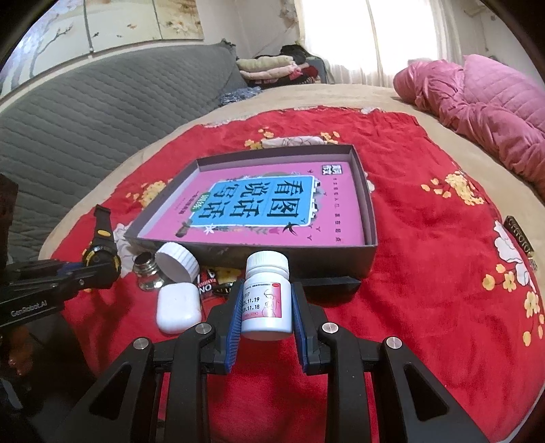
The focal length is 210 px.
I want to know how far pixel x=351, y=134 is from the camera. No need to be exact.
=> I'd estimate 431 mm.
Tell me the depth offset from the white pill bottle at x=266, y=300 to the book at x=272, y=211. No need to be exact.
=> Close to 160 mm.
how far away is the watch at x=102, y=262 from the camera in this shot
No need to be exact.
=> The watch at x=102, y=262 sits about 141 mm away.
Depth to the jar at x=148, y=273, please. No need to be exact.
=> 205 mm, roughly.
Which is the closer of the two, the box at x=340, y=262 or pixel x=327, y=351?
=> Should be pixel x=327, y=351.
